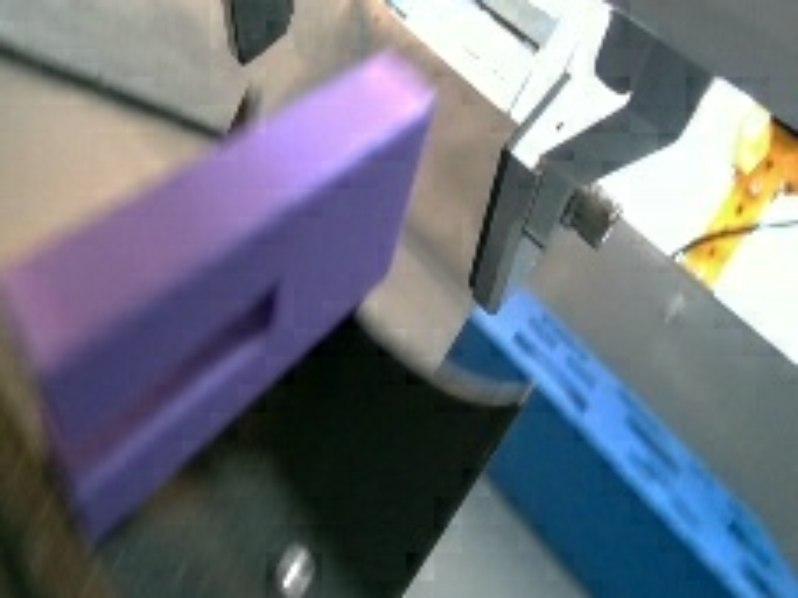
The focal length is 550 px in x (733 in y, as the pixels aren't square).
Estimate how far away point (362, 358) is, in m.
0.17
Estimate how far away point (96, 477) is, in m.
0.11
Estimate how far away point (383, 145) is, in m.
0.13
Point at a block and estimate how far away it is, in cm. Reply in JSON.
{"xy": [148, 326], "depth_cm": 9.6}
